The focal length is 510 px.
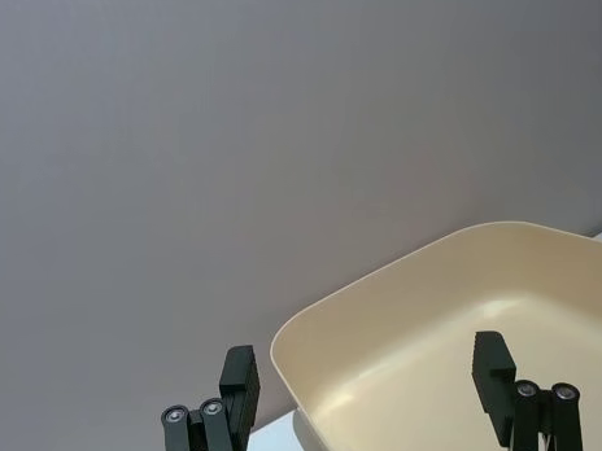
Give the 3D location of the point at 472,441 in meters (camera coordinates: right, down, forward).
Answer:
(0.114, 0.143, 0.321)

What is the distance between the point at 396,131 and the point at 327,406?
224mm

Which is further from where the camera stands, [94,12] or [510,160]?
[510,160]

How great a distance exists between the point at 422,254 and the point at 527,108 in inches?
6.93

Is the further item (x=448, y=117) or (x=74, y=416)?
(x=448, y=117)

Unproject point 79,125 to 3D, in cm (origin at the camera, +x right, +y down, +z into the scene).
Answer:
(-13.4, -6.1, 32.5)

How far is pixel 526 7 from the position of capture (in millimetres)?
442

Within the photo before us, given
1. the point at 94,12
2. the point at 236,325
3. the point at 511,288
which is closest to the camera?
the point at 94,12

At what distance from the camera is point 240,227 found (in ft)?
1.244

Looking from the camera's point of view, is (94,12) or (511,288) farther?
(511,288)

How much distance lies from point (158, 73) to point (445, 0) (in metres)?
0.232

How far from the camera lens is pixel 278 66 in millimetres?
366

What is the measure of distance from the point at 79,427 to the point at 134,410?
0.122 feet

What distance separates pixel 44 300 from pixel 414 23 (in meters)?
0.332

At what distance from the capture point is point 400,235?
0.438 meters

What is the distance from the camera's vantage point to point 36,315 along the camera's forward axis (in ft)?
1.103

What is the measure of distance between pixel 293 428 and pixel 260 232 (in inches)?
6.33

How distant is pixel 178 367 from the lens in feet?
1.254

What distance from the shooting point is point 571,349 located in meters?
0.372

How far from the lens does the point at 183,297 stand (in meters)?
0.373

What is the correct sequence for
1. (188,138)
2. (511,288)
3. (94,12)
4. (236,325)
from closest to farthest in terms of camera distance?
(94,12) → (188,138) → (236,325) → (511,288)

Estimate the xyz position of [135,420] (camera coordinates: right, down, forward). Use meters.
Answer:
(-0.122, 0.145, 0.377)

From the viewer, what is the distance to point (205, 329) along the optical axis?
0.385 metres
